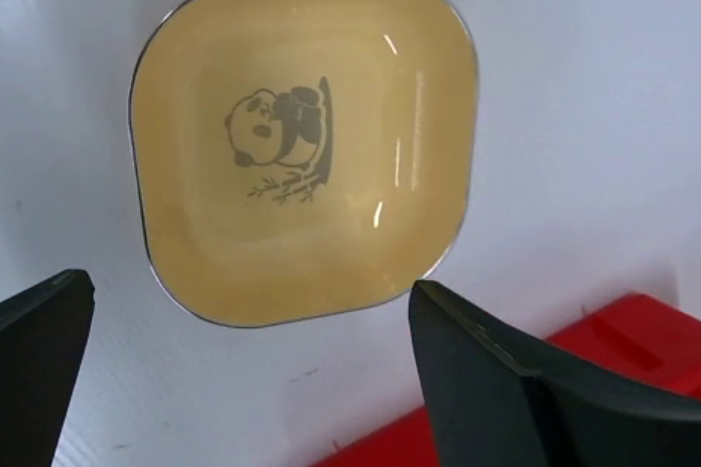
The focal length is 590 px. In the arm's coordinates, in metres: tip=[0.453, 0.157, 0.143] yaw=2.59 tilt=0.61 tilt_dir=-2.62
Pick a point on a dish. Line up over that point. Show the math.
Dish: at (302, 148)
Where the gripper would land: (174, 171)
Offset right in the image ≈ 0.059 m
Offset up in the image ≈ 0.005 m
Image right, in the arm's axes = (cos(yaw), sin(yaw)) = (cos(2.59), sin(2.59)) = (-0.852, 0.524)
Image up, in the arm's axes = (-sin(yaw), cos(yaw)) = (-0.524, -0.852)
Move = offset right · image right + offset up · image up = 0.059 · (-0.852, 0.524) + 0.005 · (-0.524, -0.852) = (-0.053, 0.027) m
Target = tip + move = (0.453, 0.157) + (-0.053, 0.027) = (0.400, 0.184) m
Distance to move = √((-0.053)² + 0.027²) = 0.059 m
Lined up before moving (within 0.02 m)? 0.059 ≥ 0.02, so no
